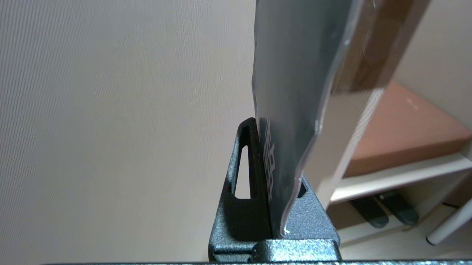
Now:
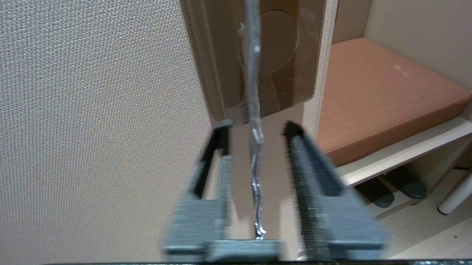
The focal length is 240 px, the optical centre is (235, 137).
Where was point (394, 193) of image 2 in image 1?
[389, 216]
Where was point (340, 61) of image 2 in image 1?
hidden
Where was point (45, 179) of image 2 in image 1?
[197, 105]
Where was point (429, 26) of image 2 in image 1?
[442, 70]
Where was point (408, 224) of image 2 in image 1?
[397, 248]
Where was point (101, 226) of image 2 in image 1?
[204, 158]
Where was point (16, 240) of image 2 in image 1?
[153, 151]
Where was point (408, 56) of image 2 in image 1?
[419, 93]
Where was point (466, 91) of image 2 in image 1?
[467, 131]
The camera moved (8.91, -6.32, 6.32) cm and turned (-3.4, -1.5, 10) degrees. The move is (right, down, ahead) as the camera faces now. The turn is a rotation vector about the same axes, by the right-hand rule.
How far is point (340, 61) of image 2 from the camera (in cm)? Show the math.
Match in image 1: hidden, so can't triangulate
Depth by eye ≈ 81.3 cm
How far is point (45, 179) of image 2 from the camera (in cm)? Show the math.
Match in image 1: (197, 105)
Lens distortion: small
Corrected for the turn = (197, 105) rotated by (3.4, 1.5, -10) degrees = (197, 97)
Disparity in x = 197 - 45 = 152 px
Pixels from centre = 197 - 235 = -38 px
Depth = (focal length · move right - pixels from centre · move ahead) / disparity = (240 · 8.91 - (-38) · 6.32) / 152 = (2138.4 - (-240.16)) / 152 = 2378.56 / 152 = 15.6 cm
